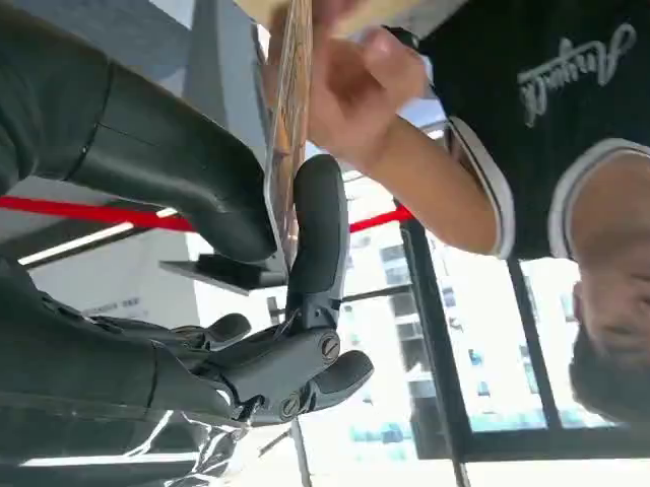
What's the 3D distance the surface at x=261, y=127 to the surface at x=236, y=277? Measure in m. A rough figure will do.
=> 0.5 m.
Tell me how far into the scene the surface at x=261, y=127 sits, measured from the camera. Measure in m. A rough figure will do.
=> 1.4 m.
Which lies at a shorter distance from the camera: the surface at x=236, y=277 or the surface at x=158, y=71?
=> The surface at x=236, y=277.
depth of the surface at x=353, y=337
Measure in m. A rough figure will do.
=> 3.7 m.
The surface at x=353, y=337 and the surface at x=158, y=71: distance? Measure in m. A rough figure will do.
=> 2.6 m.
